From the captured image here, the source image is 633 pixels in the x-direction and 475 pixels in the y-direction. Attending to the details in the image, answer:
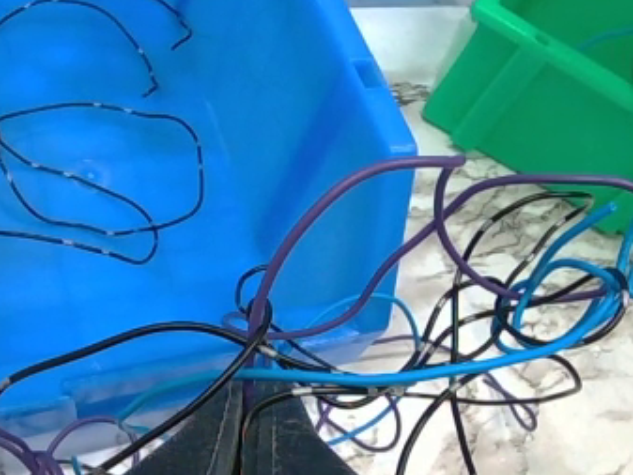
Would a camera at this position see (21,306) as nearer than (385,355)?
Yes

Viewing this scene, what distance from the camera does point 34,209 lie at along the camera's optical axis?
297mm

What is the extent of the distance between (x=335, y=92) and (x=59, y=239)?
0.416 ft

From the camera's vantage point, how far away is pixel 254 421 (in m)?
0.110

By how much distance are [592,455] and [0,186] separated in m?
0.282

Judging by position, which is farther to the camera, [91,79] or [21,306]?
[91,79]

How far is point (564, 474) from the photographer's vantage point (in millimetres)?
320

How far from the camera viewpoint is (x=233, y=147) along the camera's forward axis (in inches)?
13.17

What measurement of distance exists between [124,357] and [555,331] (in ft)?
0.735

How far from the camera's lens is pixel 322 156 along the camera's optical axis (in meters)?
0.262

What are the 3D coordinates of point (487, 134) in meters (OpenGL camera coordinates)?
(0.090, 0.054, -0.397)

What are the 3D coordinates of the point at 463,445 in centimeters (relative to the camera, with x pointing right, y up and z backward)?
(6.2, -8.9, -30.9)

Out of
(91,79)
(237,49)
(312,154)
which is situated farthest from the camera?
(91,79)

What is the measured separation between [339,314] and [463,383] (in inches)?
3.81

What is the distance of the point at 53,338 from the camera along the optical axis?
271 millimetres

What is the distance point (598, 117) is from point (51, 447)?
283mm

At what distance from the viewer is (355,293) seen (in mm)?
250

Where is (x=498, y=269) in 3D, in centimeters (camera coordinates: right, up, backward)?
(9.1, -1.6, -37.0)

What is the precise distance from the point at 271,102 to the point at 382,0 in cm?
18.9

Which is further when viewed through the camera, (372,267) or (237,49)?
(237,49)

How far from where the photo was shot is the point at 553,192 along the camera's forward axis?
40.6 cm

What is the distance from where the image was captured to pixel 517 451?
1.042ft

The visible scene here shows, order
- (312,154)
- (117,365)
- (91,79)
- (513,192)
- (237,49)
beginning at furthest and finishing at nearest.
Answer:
(513,192) → (91,79) → (237,49) → (312,154) → (117,365)
